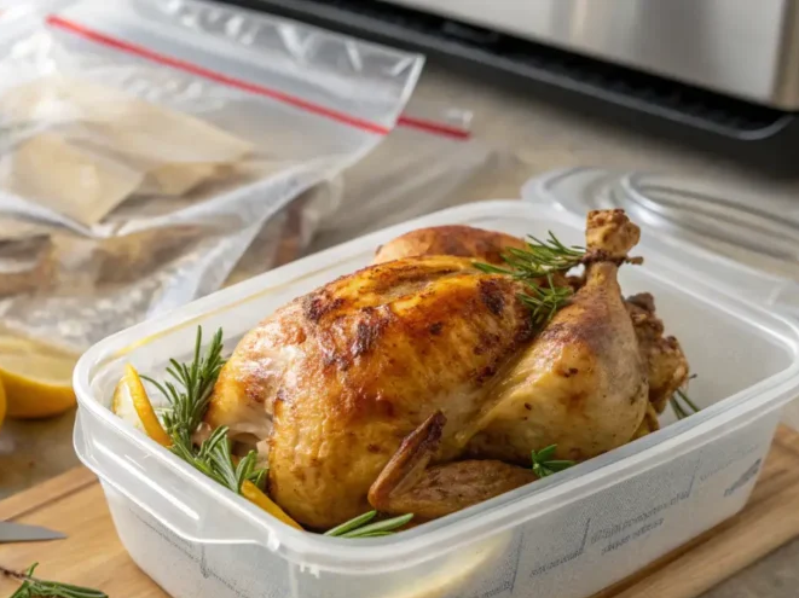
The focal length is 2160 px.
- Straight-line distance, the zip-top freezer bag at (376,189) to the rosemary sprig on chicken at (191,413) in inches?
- ~15.8 inches
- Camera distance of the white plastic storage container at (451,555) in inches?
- ~30.0 inches
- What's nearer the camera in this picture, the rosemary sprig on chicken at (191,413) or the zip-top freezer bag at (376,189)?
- the rosemary sprig on chicken
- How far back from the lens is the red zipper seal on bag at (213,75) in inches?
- ~46.8 inches
